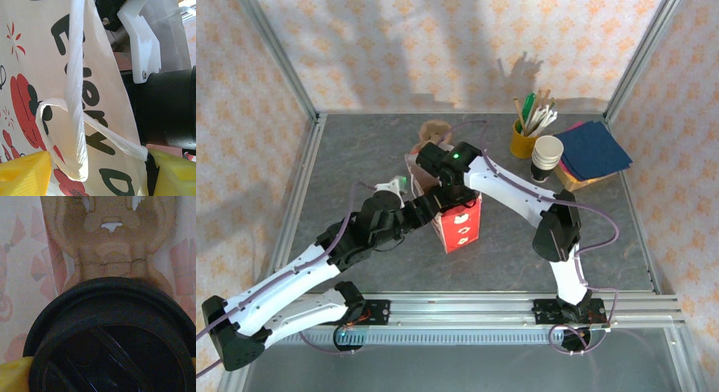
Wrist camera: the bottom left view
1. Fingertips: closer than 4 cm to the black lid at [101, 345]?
yes
